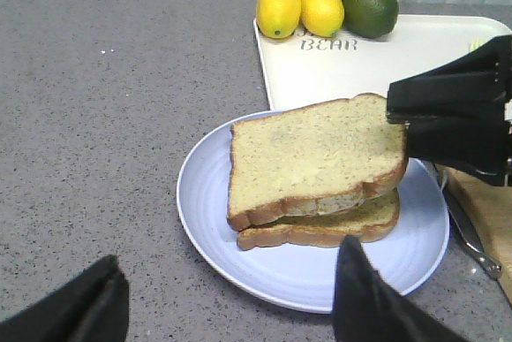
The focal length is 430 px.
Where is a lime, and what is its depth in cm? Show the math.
Position in the image: (369, 14)
Edge pixels: (344, 19), (396, 19)
Size in the image = 396 - 344 = 52 px
Physical size ≈ 6.8 cm
Distance = focal length * physical size / size in the image = 430 * 6.8 / 52 = 56.2 cm
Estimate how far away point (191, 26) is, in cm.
62.1
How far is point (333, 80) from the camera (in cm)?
53.4
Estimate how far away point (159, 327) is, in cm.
30.7
